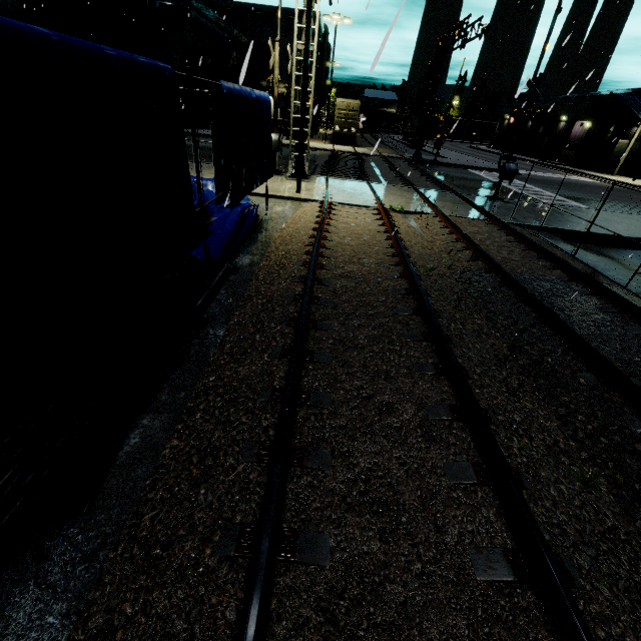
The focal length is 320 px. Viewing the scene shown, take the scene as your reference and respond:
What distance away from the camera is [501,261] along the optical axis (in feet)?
27.4

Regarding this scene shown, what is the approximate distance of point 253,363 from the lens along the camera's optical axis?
13.7ft

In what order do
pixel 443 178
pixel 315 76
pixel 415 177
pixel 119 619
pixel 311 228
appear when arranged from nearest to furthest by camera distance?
1. pixel 119 619
2. pixel 311 228
3. pixel 415 177
4. pixel 443 178
5. pixel 315 76

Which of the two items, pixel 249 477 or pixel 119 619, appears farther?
pixel 249 477

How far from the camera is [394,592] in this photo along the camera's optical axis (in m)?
2.28

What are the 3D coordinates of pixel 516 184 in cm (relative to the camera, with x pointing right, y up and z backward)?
(1456, 1009, -2383)

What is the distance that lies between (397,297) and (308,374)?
278cm

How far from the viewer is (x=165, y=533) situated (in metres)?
2.49

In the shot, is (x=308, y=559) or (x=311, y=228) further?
(x=311, y=228)

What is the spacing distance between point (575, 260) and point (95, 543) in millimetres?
11957

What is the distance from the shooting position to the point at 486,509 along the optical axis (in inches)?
112

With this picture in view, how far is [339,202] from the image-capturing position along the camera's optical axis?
12227mm

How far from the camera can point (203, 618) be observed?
2055 mm

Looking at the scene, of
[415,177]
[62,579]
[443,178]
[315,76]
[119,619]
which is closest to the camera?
[119,619]

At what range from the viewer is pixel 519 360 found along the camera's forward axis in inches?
196

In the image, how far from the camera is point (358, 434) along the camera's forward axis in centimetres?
338

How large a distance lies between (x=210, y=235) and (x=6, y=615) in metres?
7.19

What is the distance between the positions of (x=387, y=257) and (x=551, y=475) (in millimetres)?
5522

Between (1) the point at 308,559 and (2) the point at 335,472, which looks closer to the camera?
(1) the point at 308,559

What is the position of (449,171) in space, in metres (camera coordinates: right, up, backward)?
(10.62, 12.28, -26.45)

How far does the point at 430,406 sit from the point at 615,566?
74.7 inches

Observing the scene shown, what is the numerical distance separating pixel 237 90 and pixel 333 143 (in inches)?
1295

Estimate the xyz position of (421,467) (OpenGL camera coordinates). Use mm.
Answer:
(983, -1433, -3131)
